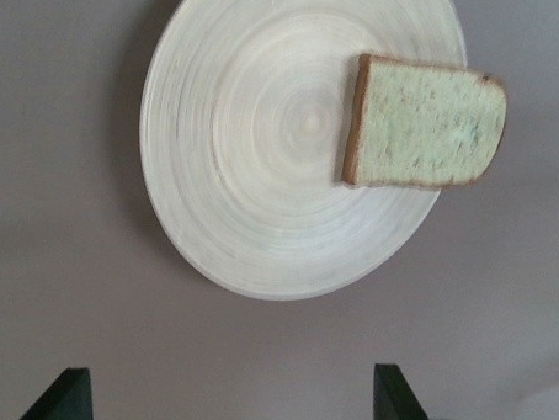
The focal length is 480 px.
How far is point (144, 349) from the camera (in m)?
0.413
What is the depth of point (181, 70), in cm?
32.5
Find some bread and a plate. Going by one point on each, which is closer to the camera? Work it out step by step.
Bread: pixel (426, 121), depth ≈ 41.9 cm
Plate: pixel (249, 91), depth ≈ 37.3 cm
Comparison: 37.3 < 41.9
Closer: plate
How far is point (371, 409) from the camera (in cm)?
57.9
